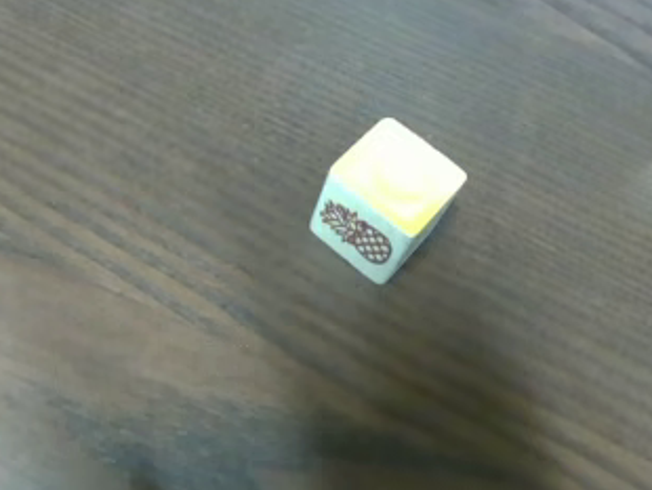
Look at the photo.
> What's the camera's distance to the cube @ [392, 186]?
Roughly 183 millimeters
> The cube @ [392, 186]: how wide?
Roughly 31 millimeters
